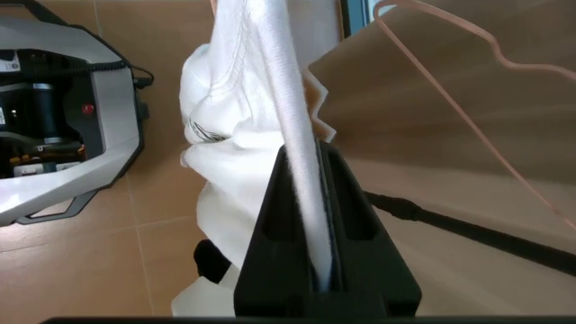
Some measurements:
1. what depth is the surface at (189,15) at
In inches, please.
about 42.6 inches
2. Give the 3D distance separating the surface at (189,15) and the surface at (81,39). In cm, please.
about 41.9 centimetres
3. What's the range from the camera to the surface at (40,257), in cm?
about 102.4 centimetres
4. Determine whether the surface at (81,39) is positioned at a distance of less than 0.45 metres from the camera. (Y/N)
N
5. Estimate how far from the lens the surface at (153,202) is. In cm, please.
about 111.4 centimetres
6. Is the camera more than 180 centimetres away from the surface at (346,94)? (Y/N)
N
